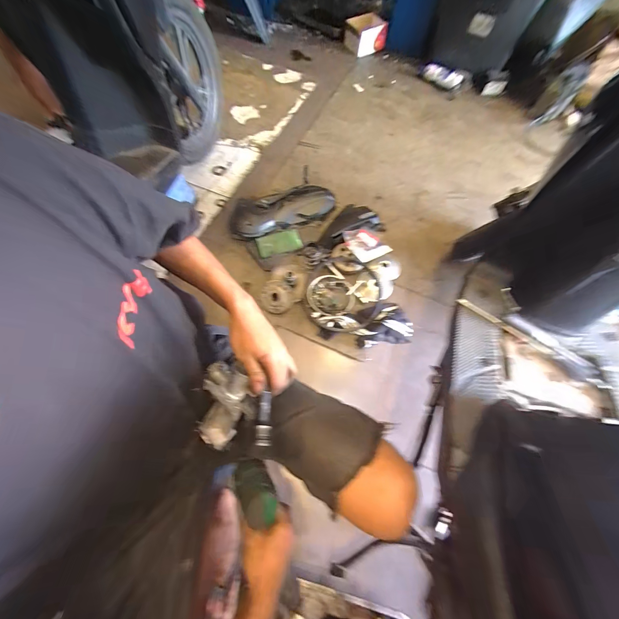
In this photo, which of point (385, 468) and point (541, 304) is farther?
point (541, 304)

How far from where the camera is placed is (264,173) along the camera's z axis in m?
1.245

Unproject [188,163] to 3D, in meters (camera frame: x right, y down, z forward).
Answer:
(-0.545, -0.659, 1.194)

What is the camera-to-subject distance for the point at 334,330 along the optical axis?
883 millimetres

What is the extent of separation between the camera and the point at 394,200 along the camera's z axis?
1168 mm

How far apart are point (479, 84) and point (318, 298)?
5.182ft

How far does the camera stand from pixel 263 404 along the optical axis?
1.182 ft

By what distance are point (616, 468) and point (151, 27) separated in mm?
1422

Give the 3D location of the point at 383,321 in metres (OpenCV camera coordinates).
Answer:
(0.244, 0.040, 0.872)

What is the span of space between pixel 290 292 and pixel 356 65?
148.0 cm

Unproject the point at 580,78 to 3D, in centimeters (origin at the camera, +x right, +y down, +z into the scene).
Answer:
(127.7, -108.9, 124.4)

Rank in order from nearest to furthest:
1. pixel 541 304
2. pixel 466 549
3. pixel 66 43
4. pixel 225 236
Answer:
pixel 466 549
pixel 541 304
pixel 66 43
pixel 225 236

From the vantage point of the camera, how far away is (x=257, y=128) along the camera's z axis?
4.672ft

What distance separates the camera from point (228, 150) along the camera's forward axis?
1.309 metres

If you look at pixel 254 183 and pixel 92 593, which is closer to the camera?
pixel 92 593

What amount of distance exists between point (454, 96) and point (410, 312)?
4.451 ft

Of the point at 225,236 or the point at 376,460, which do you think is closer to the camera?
the point at 376,460

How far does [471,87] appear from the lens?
4.750ft

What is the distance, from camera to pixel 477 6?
1.178m

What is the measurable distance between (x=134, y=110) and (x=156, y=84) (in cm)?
12.4

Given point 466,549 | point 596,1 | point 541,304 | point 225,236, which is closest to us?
point 466,549

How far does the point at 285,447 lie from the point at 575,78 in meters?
2.029

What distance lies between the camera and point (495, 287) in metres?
0.647
